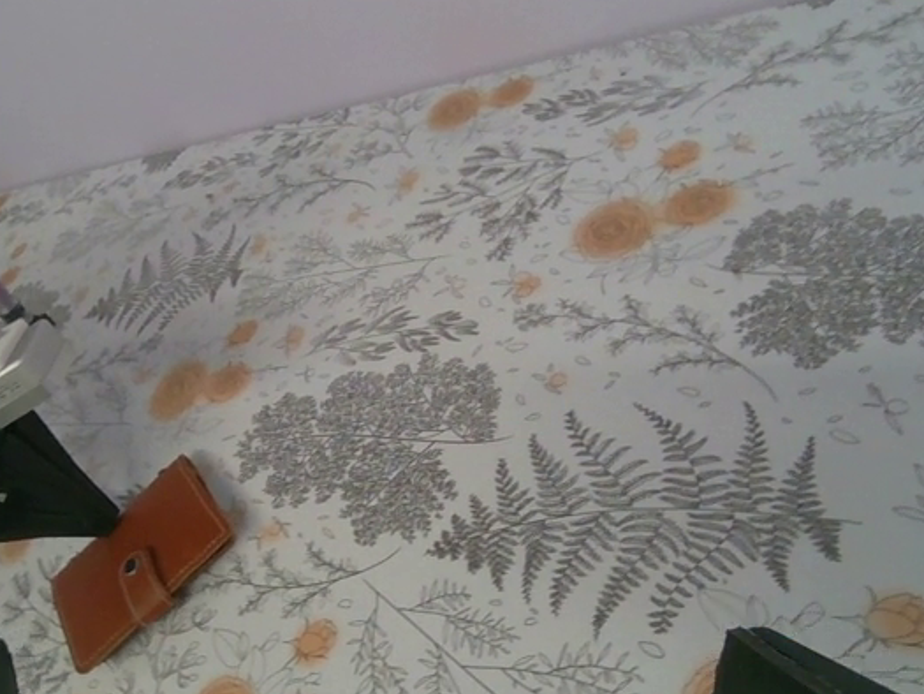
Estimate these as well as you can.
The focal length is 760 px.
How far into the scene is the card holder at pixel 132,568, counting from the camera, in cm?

Roughly 39.2 cm.

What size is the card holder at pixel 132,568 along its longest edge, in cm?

Roughly 10.7 cm.

